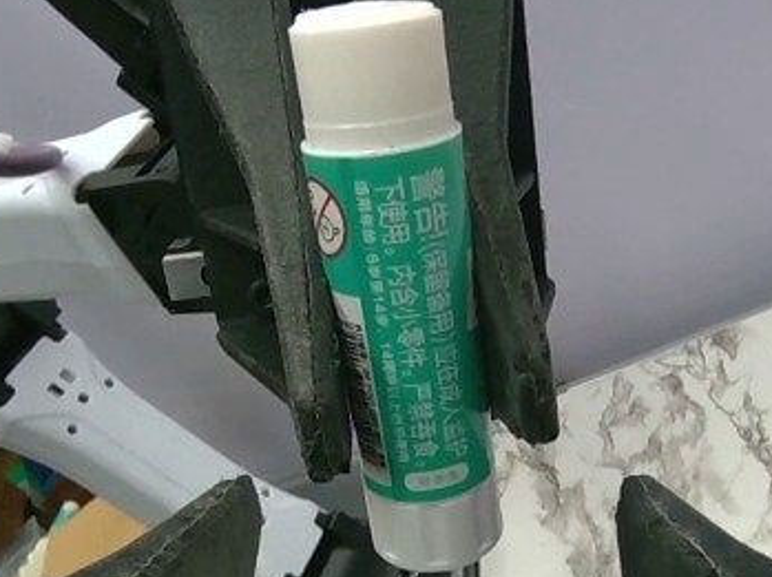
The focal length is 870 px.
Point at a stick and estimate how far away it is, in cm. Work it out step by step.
Position in the image: (399, 354)
Endpoints: (358, 3), (456, 570)
Apparent size = sqrt((456 - 358)^2 + (570 - 3)^2) = 575 px
Physical size: about 7.4 cm
Depth = focal length * physical size / apparent size = 870 * 7.4 / 575 = 11.2 cm
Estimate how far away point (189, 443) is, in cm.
50.1
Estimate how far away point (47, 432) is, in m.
0.451
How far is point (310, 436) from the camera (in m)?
0.101
